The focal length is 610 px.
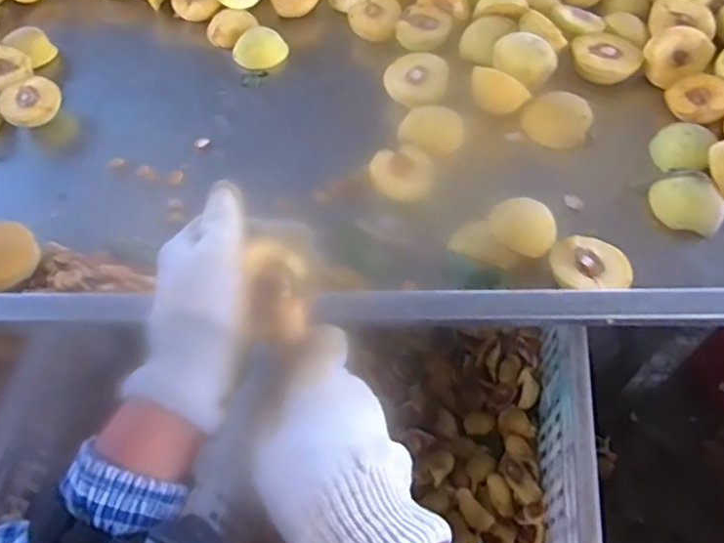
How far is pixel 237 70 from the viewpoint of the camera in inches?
26.49

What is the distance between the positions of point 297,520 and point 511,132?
16.35 inches

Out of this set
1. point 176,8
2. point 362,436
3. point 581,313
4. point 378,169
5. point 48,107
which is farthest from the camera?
point 176,8

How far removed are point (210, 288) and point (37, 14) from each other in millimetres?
649

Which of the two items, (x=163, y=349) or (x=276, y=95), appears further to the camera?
(x=276, y=95)

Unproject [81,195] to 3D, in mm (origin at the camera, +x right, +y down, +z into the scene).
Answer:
(-277, -77, 591)

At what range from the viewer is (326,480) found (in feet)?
0.982

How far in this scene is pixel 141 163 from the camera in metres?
0.605

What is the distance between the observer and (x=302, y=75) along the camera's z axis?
681 mm

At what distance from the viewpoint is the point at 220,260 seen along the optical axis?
34.0 centimetres

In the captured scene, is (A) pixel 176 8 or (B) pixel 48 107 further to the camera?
(A) pixel 176 8

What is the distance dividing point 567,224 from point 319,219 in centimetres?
22.0

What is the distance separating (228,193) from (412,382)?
19.7 cm

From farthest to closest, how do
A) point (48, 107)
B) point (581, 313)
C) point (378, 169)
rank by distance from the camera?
point (48, 107)
point (378, 169)
point (581, 313)

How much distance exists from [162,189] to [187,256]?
0.909 feet

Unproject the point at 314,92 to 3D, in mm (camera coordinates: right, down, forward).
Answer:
(-55, -206, 668)

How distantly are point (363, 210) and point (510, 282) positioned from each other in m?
0.146

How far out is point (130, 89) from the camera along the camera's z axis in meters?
0.666

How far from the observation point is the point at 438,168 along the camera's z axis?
1.834 feet

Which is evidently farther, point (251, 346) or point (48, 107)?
point (48, 107)

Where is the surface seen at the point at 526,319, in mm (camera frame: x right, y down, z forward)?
(119, 31, 458)

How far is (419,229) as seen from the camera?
545 millimetres

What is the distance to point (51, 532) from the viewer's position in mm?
297
